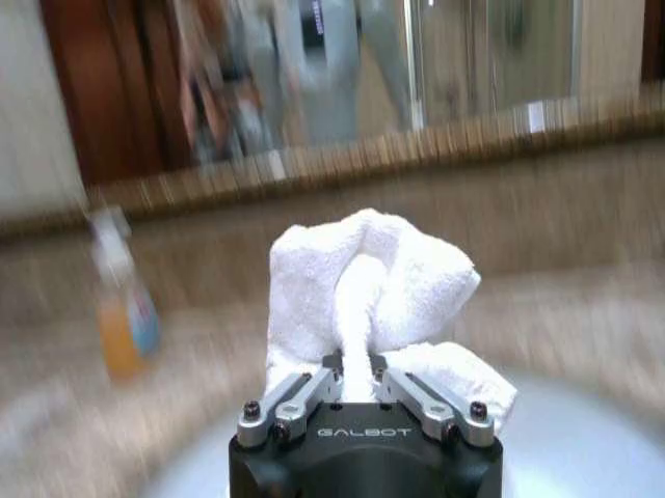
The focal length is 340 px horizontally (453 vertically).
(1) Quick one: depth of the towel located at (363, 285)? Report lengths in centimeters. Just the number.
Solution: 19.0
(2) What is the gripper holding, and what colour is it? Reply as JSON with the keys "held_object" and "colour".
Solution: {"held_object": "cloth", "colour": "white"}
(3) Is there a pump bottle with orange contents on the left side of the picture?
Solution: Yes, a pump bottle with orange contents stands on the left.
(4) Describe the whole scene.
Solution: A black and silver gripper is in front of a beige stone-like counter, with a white basin-like surface below it and a white cloth bunched up in its jaws. A pump bottle stands on the counter to the left, and a mirror with a patterned frame runs along the wall behind. The background is blurred, as if the camera was moving.
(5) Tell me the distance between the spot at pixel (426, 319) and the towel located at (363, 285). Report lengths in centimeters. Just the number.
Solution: 3.7
